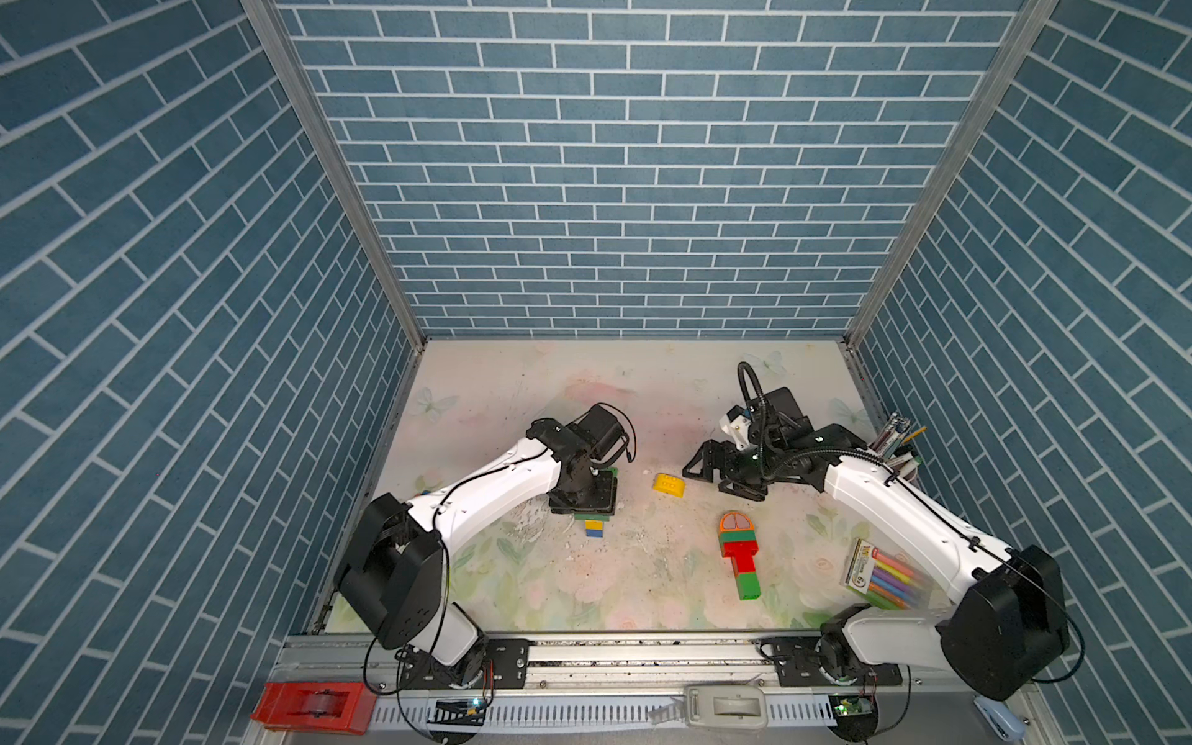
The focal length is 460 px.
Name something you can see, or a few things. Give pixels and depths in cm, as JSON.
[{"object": "long red lego brick", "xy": [732, 548], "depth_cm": 86.8}, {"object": "orange round lego piece", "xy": [731, 521], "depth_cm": 88.3}, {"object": "long green lego brick", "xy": [732, 536], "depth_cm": 87.7}, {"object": "small green lego brick", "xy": [749, 583], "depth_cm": 83.0}, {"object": "small red lego brick", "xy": [744, 559], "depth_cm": 84.9}, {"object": "red tape dispenser", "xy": [351, 706], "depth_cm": 66.2}]
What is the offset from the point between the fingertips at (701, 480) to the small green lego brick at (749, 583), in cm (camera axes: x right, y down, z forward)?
9.1, 19.3, 2.1
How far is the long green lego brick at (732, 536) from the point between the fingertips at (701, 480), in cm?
15.8
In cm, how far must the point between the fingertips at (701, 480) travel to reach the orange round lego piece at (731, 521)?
14.1
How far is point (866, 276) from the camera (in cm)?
112.8
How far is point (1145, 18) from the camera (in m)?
0.584
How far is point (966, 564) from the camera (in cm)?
43.5
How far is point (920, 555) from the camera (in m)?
0.479
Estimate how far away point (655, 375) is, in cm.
116.3
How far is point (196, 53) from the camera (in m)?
0.607
